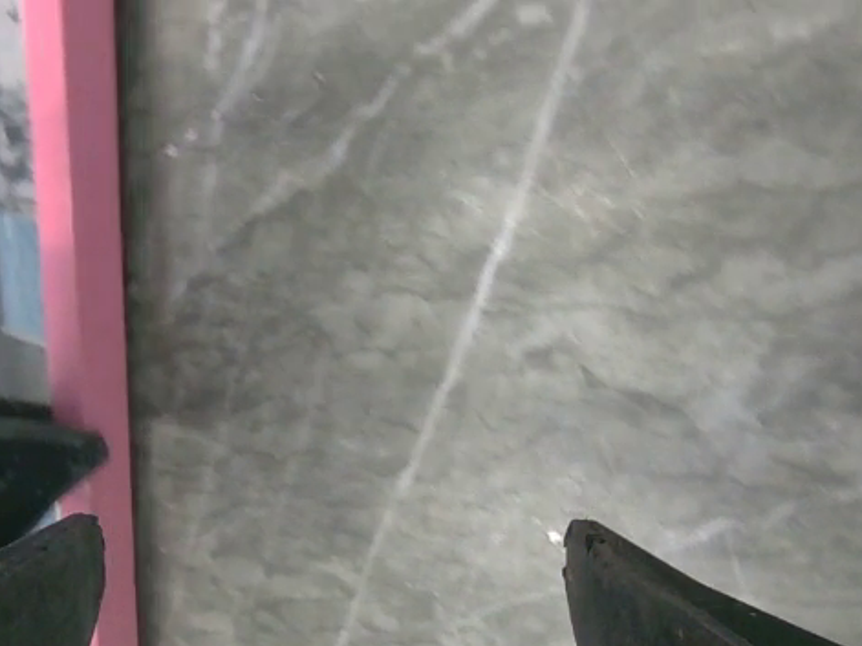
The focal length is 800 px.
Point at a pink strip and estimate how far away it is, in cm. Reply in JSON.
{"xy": [81, 291], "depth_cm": 28.6}
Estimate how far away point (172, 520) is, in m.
0.322
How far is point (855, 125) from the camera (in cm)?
16.2
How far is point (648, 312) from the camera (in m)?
0.196
